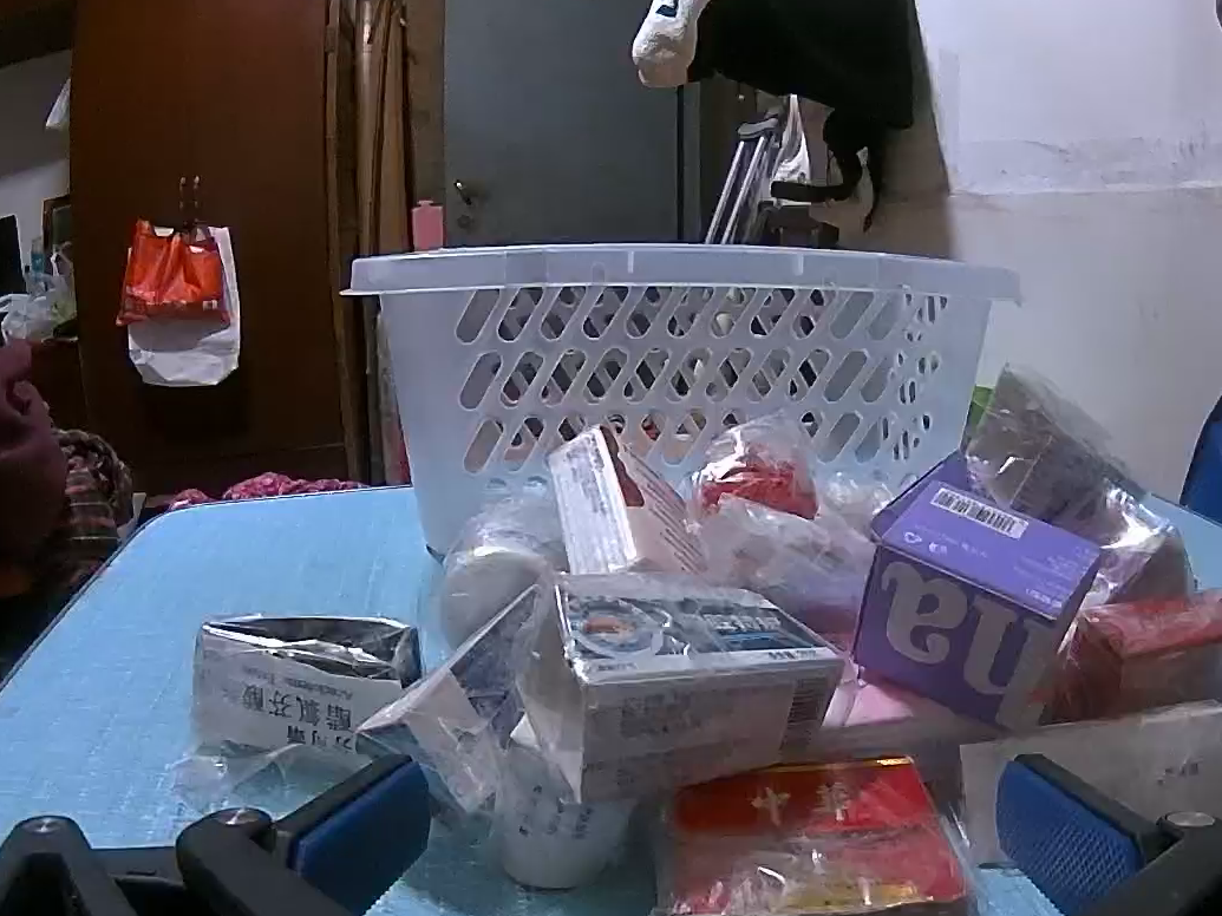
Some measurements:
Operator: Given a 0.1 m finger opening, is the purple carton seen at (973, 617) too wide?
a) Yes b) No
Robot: b)
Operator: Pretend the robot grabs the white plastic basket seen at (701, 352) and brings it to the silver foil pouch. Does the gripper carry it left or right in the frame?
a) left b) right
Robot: a)
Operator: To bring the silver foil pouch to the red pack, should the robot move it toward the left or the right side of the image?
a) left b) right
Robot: b)
